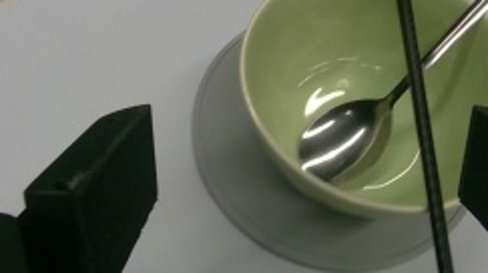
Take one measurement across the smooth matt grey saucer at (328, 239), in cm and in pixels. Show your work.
Actual span ~ 13.0 cm
Opposite edges: (199, 92), (374, 269)
Span in pixels = sqrt((374 - 199)**2 + (269 - 92)**2) = 249 px
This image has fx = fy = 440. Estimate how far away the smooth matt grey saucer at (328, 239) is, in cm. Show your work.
Distance from the camera = focal length * actual span / span in pixels = 440 * 13.0 / 249 = 23.0 cm
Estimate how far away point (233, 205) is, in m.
0.216
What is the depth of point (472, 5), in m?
0.202
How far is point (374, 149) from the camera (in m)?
0.205
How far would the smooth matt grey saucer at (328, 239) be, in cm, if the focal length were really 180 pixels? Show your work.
Distance from the camera = focal length * actual span / span in pixels = 180 * 13.0 / 249 = 9.4 cm
